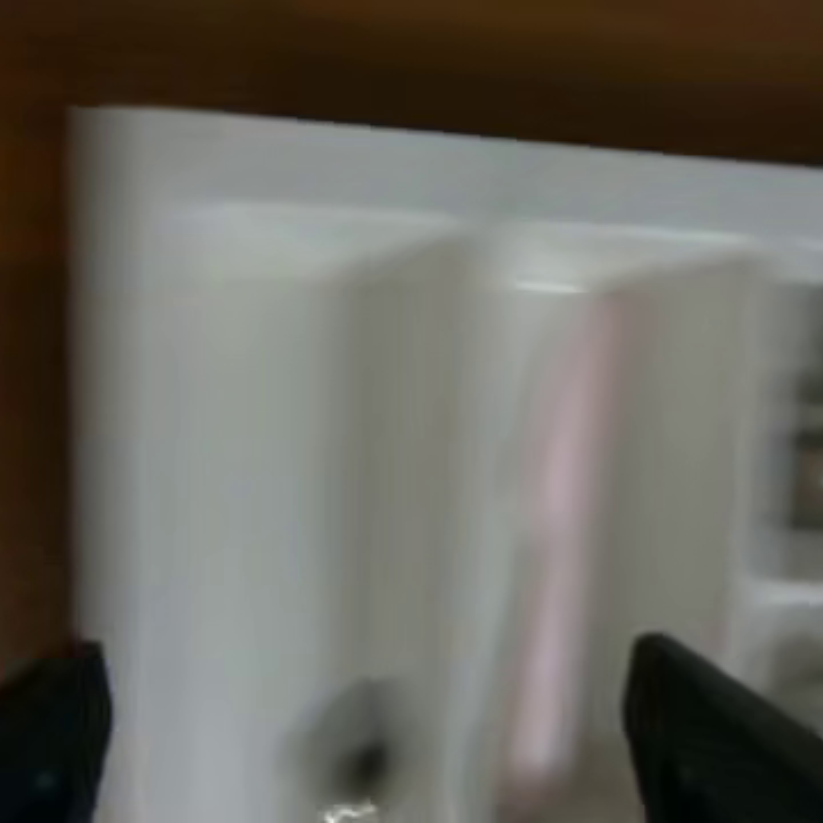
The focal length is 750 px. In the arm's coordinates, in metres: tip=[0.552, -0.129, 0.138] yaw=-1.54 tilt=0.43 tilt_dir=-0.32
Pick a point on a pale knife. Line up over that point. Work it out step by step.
Pale knife: at (565, 526)
Spot straight below the gripper: (300, 496)
Error right in the picture ≈ 0.088 m
Error up in the picture ≈ -0.012 m
Picture right, in the arm's axes = (cos(yaw), sin(yaw)) = (cos(-1.54), sin(-1.54)) = (0.031, -1.000)
Picture up, in the arm's axes = (-sin(yaw), cos(yaw)) = (1.000, 0.031)
Move = error right · picture right + error up · picture up = 0.088 · (0.031, -1.000) + (-0.012) · (1.000, 0.031) = (-0.009, -0.088) m
Goal = tip + move = (0.552, -0.129) + (-0.009, -0.088) = (0.543, -0.217) m
Distance to move = √((-0.009)² + (-0.088)²) = 0.088 m
Lined up before the move (within 0.02 m)? 0.088 ≥ 0.02, so no
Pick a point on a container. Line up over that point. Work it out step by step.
Container: at (328, 161)
Spot straight below the gripper: (300, 496)
Error right in the picture ≈ 0.004 m
Error up in the picture ≈ 0.091 m
Picture right, in the arm's axes = (cos(yaw), sin(yaw)) = (cos(-1.54), sin(-1.54)) = (0.031, -1.000)
Picture up, in the arm's axes = (-sin(yaw), cos(yaw)) = (1.000, 0.031)
Move = error right · picture right + error up · picture up = 0.004 · (0.031, -1.000) + 0.091 · (1.000, 0.031) = (0.091, -0.001) m
Goal = tip + move = (0.552, -0.129) + (0.091, -0.001) = (0.643, -0.130) m
Distance to move = √(0.091² + (-0.001)²) = 0.091 m
Lined up before the move (within 0.02 m)? 0.091 ≥ 0.02, so no
